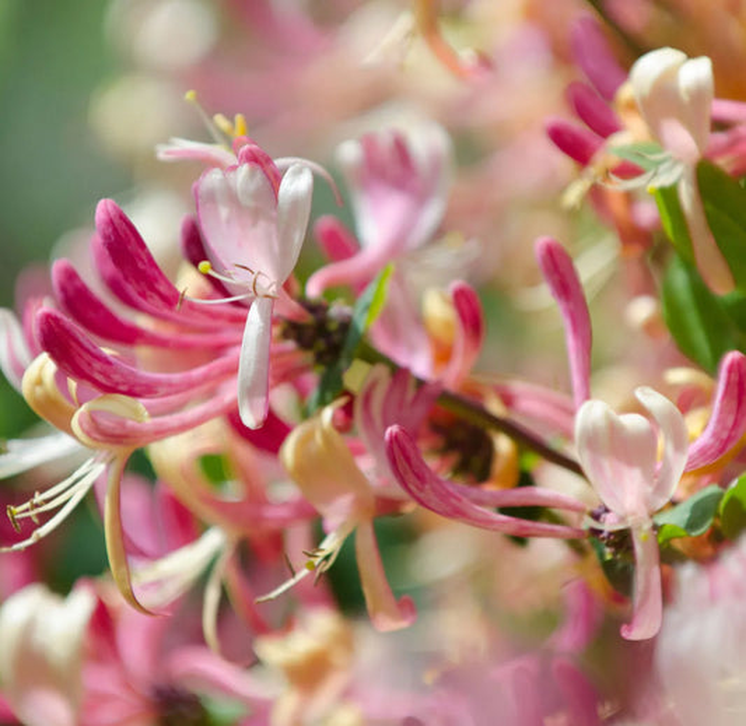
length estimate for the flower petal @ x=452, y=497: 0.031 meters
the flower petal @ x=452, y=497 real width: 0.004 meters
